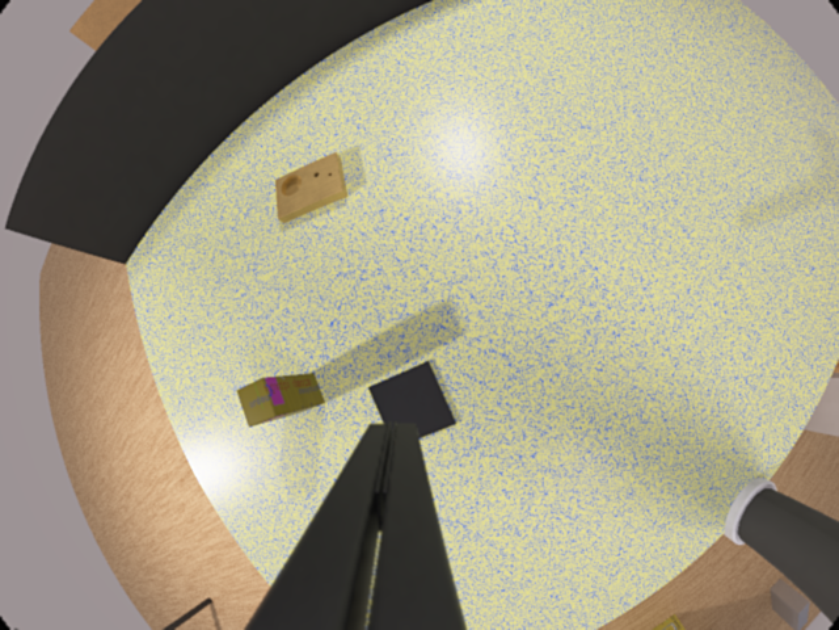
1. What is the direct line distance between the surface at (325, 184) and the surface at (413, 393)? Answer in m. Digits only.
0.246
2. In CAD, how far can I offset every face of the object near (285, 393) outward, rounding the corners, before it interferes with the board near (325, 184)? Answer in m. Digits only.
0.182
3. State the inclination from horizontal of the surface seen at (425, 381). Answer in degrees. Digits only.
0
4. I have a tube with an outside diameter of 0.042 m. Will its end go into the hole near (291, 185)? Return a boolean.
False
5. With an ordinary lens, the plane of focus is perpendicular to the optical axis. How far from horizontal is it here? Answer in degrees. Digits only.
13
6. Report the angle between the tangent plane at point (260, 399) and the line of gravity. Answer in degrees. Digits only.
90
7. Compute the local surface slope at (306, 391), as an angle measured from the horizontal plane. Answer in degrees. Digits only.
90
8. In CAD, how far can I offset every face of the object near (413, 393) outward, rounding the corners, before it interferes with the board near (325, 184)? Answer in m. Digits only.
0.202
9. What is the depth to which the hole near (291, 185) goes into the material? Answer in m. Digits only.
0.011
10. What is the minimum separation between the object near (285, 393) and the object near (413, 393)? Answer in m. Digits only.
0.052
